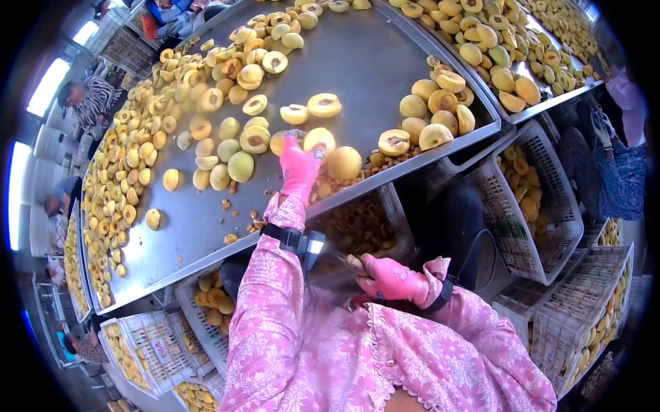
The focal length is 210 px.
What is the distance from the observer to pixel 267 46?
1.728 feet

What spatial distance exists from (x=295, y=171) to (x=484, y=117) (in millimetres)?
447

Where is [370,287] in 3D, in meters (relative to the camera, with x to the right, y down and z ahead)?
(0.067, 0.136, 0.334)

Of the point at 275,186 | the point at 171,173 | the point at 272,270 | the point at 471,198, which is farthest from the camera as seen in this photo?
the point at 171,173

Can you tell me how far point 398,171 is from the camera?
0.368m

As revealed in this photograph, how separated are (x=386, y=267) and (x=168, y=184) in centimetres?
66.0

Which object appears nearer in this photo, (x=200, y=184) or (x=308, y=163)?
(x=308, y=163)

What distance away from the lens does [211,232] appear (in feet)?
1.614

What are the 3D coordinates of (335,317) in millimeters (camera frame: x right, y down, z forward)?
(9, 217, 376)

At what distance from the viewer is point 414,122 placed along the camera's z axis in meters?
0.392

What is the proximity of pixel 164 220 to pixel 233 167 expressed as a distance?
1.208 feet

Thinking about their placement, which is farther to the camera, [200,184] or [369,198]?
[369,198]

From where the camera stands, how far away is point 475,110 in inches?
15.78

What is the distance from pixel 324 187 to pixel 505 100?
496 mm

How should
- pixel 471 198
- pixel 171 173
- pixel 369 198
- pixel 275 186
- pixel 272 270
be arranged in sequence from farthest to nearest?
pixel 369 198 > pixel 171 173 > pixel 275 186 > pixel 471 198 > pixel 272 270

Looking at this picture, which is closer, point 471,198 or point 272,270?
point 272,270

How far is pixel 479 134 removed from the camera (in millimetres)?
343

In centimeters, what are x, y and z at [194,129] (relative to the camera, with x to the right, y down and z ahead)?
(-40.5, -22.7, 51.2)

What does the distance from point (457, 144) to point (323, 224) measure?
52.4 centimetres

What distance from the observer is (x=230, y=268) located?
409 millimetres

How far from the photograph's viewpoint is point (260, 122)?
0.477m

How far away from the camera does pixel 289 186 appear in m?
0.348

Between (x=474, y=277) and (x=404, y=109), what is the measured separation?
399 millimetres
